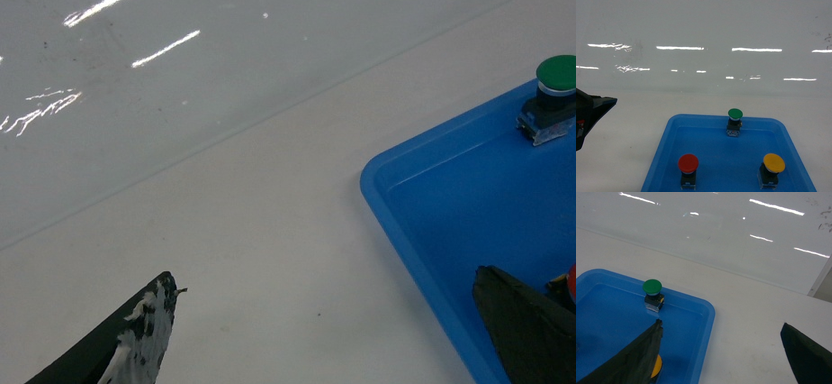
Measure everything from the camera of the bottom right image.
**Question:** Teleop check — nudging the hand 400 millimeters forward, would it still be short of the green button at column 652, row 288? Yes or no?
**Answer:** no

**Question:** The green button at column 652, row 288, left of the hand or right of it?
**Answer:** left

